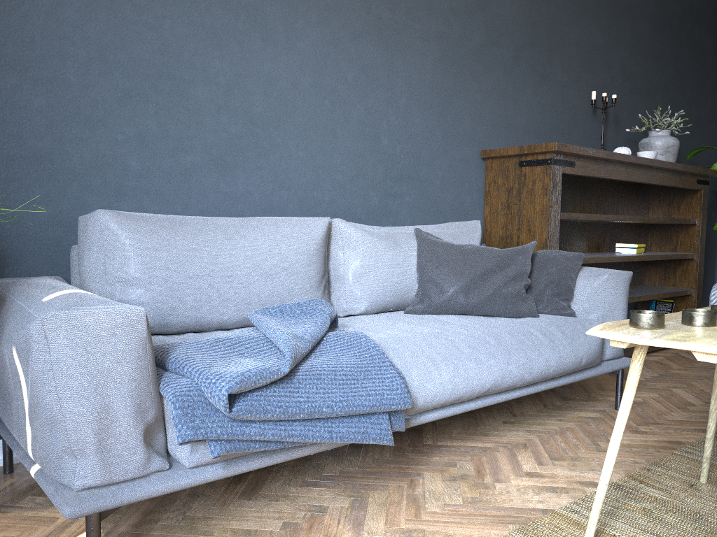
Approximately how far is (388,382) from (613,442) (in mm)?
552

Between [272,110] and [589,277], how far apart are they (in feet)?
4.80

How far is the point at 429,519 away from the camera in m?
1.61

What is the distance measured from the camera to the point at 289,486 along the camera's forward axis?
1808 millimetres

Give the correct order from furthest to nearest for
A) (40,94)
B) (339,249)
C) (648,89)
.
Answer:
(648,89), (339,249), (40,94)

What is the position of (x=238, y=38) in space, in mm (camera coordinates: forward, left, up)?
(2350, 455, 911)

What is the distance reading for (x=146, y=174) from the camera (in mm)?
2165

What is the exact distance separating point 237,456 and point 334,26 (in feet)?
6.29

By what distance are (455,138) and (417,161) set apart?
0.30m

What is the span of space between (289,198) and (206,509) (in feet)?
4.28

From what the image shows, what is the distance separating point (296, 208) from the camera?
2.58 meters

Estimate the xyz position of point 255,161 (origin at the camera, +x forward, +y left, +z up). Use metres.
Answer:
(2.44, 0.40, 0.46)

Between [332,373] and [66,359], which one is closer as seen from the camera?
[66,359]

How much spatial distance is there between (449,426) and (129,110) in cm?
163

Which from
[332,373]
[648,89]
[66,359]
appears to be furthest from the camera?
[648,89]

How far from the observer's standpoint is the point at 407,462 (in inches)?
79.0

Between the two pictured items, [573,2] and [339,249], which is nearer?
[339,249]

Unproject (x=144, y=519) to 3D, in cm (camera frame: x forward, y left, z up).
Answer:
(159, 55, -62)

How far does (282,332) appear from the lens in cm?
158

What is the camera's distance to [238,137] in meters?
2.38

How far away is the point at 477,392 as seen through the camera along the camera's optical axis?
1.89 meters

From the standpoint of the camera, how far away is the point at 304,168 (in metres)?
2.59

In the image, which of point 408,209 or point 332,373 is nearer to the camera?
point 332,373
